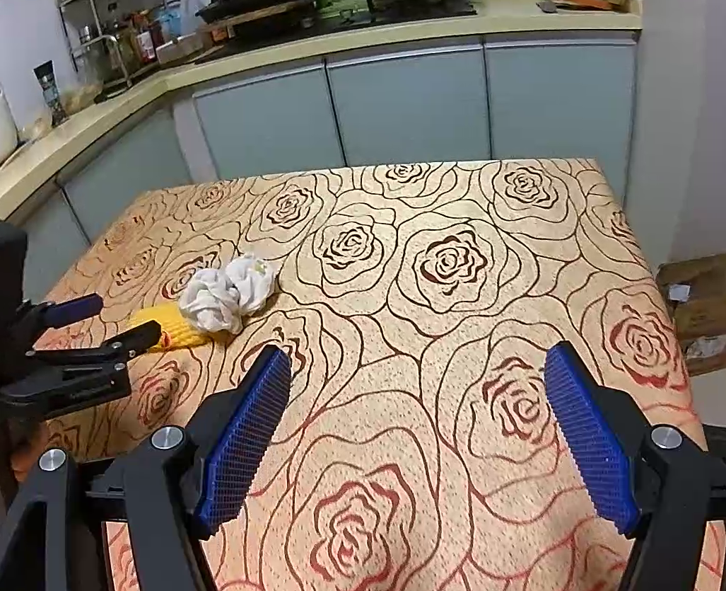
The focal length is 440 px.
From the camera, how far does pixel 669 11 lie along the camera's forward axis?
56.0 cm

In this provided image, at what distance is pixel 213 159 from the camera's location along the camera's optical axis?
42.83 inches

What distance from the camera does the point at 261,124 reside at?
100.5cm

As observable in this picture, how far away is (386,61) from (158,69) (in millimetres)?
780

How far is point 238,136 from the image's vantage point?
3.389ft

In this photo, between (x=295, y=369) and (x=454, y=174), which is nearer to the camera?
(x=295, y=369)

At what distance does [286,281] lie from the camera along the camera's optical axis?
38.0 cm

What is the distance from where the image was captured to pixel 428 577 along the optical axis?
0.181 metres

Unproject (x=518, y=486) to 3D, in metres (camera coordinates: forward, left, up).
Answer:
(0.206, -0.079, -0.104)

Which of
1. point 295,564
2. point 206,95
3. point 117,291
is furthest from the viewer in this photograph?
point 206,95

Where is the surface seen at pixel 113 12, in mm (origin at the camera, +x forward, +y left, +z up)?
(981, 823, 832)

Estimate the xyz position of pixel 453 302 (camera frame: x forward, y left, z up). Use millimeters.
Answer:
(319, -67, -6)

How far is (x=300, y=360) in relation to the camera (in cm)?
30.8

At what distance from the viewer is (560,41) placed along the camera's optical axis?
773 millimetres

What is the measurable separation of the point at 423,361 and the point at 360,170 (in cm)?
29.9

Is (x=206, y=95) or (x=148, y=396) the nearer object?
(x=148, y=396)

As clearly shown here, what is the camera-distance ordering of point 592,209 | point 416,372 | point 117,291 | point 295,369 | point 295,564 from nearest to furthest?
point 295,564, point 416,372, point 295,369, point 592,209, point 117,291

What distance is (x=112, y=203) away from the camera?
0.806m

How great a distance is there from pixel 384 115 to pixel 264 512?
912mm

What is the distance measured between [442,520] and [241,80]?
1.019 metres

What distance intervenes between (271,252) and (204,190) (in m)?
0.222

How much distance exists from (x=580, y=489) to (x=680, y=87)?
0.841m

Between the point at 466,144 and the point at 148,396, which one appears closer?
the point at 148,396
